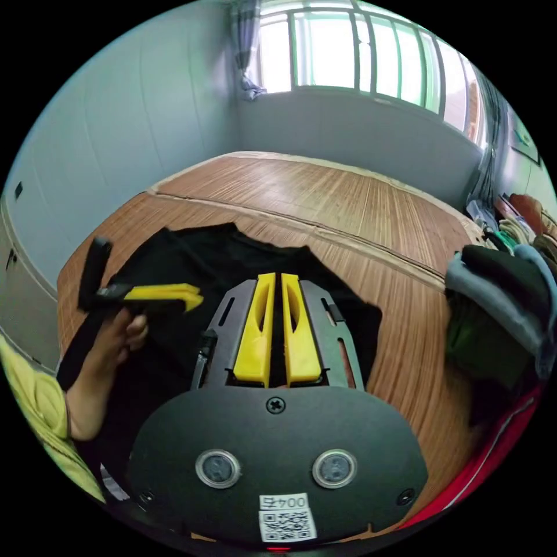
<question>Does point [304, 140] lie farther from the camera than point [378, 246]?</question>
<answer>Yes</answer>
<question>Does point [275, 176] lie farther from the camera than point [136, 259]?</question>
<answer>Yes</answer>
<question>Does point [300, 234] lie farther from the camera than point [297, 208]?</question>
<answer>No</answer>
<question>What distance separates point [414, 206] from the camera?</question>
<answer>589mm</answer>
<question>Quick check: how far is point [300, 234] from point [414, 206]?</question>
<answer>694mm</answer>
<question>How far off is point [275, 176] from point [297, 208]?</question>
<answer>360mm</answer>
